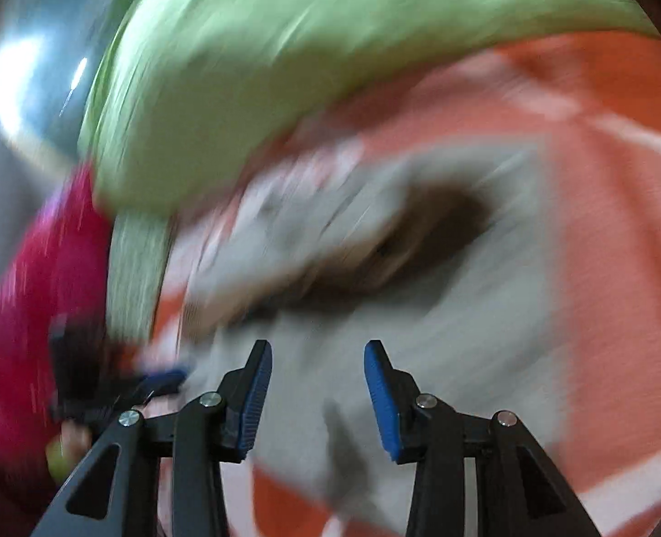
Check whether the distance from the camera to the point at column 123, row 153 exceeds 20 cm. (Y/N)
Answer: Y
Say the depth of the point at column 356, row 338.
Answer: 22.5 cm
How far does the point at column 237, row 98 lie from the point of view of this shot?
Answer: 31.1 cm
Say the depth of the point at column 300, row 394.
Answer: 23.7 cm
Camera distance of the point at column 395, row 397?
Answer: 7.9 cm
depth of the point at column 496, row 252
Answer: 16.4 cm
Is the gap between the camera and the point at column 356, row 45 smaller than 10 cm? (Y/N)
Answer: N
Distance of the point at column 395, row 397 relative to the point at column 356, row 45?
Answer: 30.2 cm
